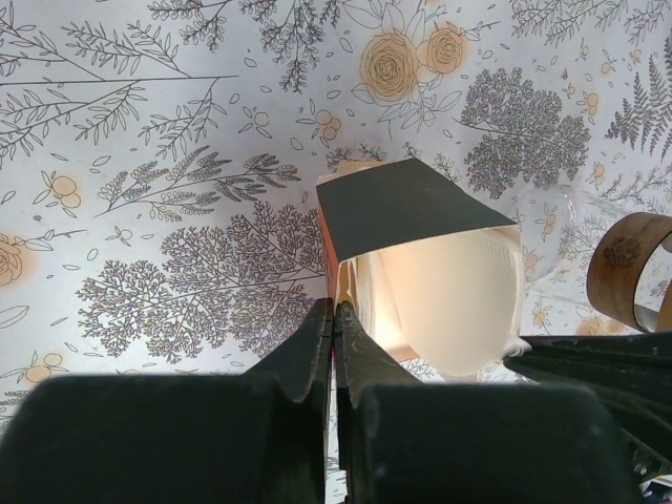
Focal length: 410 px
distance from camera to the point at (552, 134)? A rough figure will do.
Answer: roughly 31 centimeters
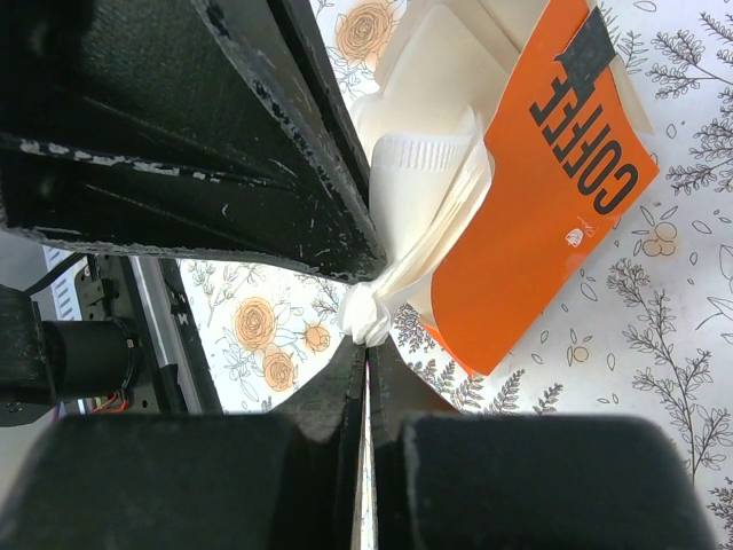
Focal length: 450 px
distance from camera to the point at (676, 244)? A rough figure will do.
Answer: roughly 21 centimeters
